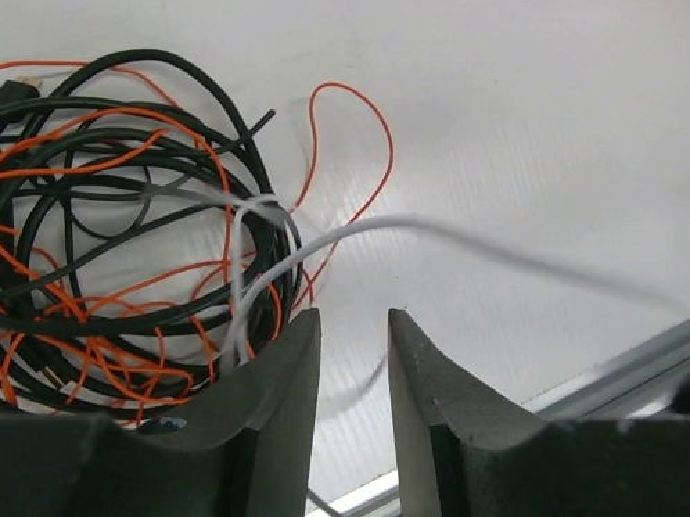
Q1. How long would a straight line from point (15, 146) to point (668, 63) be in inches? Leave out the unit.
A1. 16.1

Q2. Please report the distance between the lens and point (546, 107). (Unit: inches) Leave out the unit.
A2. 13.6

Q3. i need the depth for point (528, 251)
(Unit: inches) Leave out the unit.
A3. 13.3

Q4. Given 20 in, is point (47, 53) nearer the camera than that?
A4. yep

Q5. Which of these is closer to the viewer: point (668, 63) or point (363, 31)?
A5. point (363, 31)

Q6. Where along the depth axis is point (15, 146), counting from the camera in inches? Leave out the unit.
A6. 9.2

Q7. Please report the distance between the lens and point (162, 381). (Unit: inches) Leave out the unit.
A7. 10.4

